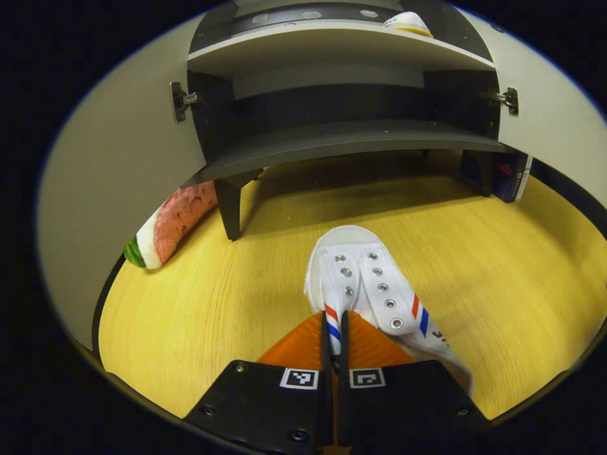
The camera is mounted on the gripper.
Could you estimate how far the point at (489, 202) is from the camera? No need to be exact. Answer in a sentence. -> The depth at the point at (489, 202) is 0.25 metres.
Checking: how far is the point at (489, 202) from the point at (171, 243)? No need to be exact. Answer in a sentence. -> The real-world distance between the point at (489, 202) and the point at (171, 243) is approximately 0.56 metres.
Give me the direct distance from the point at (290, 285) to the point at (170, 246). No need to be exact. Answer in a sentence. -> The vector from the point at (290, 285) to the point at (170, 246) has a length of 0.22 metres.
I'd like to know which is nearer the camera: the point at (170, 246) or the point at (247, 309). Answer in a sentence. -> Of the point at (170, 246) and the point at (247, 309), the shallower in depth is the point at (247, 309).
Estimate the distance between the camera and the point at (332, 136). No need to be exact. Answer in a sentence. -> The depth of the point at (332, 136) is 0.23 metres.
